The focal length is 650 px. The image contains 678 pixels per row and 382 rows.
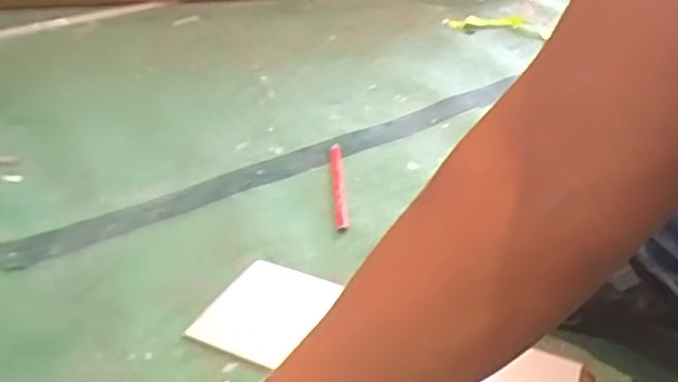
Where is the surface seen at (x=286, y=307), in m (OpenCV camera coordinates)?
(-0.044, 0.097, 0.543)

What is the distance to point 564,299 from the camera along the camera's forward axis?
0.992 ft

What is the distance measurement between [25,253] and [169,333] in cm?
18.4

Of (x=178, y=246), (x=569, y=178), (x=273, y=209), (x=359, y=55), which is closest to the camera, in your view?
(x=569, y=178)

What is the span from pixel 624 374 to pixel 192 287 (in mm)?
358

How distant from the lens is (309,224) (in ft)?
2.14

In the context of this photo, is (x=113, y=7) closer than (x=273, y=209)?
No

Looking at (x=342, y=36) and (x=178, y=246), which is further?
(x=342, y=36)

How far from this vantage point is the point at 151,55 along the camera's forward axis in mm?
1019

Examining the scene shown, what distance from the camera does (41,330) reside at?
21.26 inches

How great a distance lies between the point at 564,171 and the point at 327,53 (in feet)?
2.44

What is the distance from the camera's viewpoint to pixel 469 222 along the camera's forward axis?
0.29 meters

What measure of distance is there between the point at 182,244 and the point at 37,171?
0.838ft

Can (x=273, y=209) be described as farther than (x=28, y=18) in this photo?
No

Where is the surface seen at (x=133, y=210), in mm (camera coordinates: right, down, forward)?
(-212, 20, 670)

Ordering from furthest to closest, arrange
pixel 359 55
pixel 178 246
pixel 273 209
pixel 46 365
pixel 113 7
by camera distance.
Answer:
pixel 113 7
pixel 359 55
pixel 273 209
pixel 178 246
pixel 46 365

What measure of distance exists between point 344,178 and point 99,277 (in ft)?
0.89

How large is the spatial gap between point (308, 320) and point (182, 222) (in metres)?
0.19

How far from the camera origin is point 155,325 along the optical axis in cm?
54.0

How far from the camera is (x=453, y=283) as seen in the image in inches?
11.58

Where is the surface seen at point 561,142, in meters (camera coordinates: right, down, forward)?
(0.094, -0.020, 0.274)

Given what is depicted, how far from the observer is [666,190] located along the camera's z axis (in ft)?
0.90

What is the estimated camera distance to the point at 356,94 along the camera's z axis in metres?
0.87
